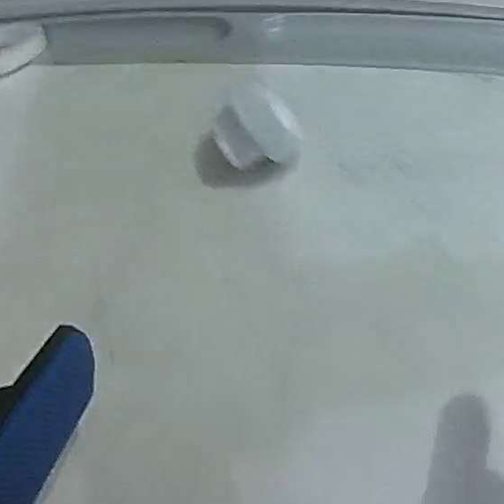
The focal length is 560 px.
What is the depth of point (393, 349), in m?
0.137
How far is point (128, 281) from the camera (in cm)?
15.1
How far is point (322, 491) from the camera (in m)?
0.113
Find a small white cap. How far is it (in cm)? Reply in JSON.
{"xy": [254, 132], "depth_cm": 17.8}
